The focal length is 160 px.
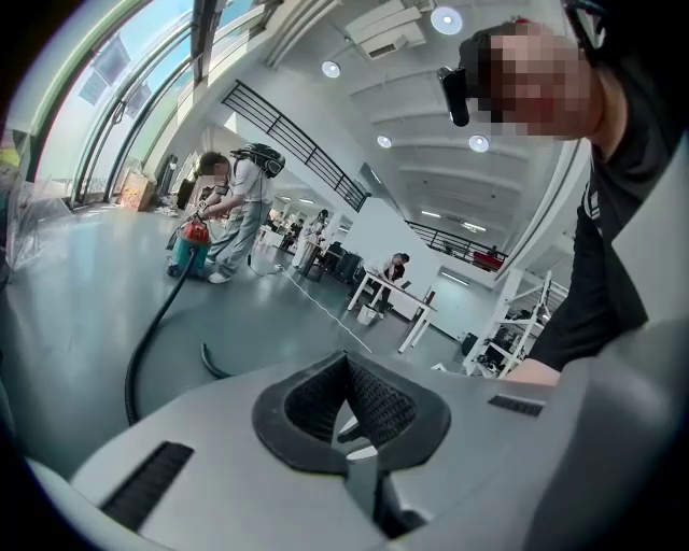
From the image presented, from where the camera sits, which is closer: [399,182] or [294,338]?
[294,338]

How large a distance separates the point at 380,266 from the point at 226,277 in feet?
8.119

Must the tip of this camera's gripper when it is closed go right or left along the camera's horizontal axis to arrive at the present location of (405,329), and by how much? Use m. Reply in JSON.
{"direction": "right", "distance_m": 1.368}

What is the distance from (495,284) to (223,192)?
7059 millimetres

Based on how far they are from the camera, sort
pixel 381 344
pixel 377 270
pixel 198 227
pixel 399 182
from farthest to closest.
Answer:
pixel 399 182 → pixel 377 270 → pixel 381 344 → pixel 198 227

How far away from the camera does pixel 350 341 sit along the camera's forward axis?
1699 millimetres

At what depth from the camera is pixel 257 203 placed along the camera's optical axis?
1.397 meters

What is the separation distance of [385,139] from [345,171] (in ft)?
6.376

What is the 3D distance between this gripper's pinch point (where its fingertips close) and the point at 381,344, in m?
2.150

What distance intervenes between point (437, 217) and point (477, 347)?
7.924 metres

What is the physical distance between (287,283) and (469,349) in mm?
6199

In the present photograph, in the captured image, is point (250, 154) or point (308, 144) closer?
point (250, 154)

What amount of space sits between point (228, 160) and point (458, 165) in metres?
7.268

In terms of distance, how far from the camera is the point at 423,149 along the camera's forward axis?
5.073 m

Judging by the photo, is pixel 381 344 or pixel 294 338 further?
pixel 381 344

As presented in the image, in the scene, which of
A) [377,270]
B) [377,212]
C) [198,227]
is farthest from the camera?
[377,212]

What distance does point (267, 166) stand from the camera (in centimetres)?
126.3

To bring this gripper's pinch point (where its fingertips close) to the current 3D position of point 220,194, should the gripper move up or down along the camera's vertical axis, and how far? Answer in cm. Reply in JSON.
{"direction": "up", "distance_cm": 78.9}

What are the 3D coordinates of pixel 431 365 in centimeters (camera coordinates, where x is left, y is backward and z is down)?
(-129.1, -205.3, 138.7)

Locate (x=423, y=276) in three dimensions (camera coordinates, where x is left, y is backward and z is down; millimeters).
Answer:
(-2376, -4579, 106)

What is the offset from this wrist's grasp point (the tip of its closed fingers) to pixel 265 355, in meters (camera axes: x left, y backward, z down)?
(0.513, -0.800, 0.480)

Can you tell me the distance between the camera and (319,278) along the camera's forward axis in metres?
3.753

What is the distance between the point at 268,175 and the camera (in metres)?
1.364

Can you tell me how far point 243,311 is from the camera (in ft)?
3.975

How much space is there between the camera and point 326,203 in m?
6.067

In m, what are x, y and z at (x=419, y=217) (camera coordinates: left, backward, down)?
(-4.516, -9.005, -3.303)

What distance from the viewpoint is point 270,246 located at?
199.90 inches
